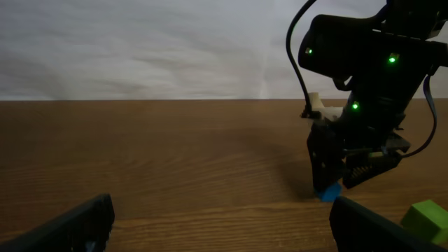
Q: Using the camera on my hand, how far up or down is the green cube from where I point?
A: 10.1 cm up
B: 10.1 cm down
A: B
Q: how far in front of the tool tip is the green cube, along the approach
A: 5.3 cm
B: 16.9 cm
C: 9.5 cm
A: C
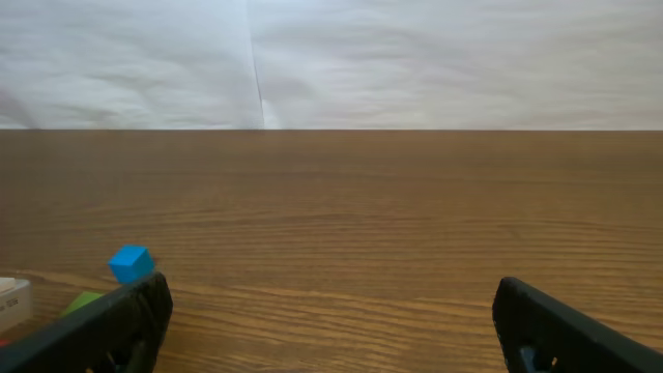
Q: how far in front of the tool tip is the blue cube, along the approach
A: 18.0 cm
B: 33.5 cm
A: A
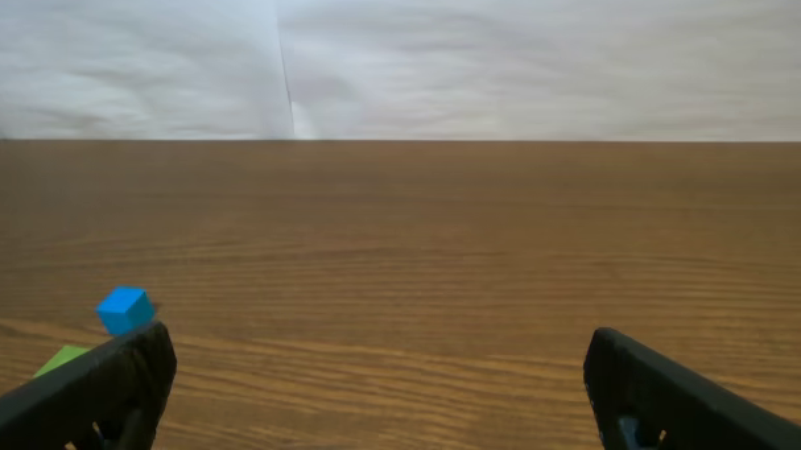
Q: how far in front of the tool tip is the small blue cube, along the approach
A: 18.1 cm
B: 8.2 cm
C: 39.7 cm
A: A
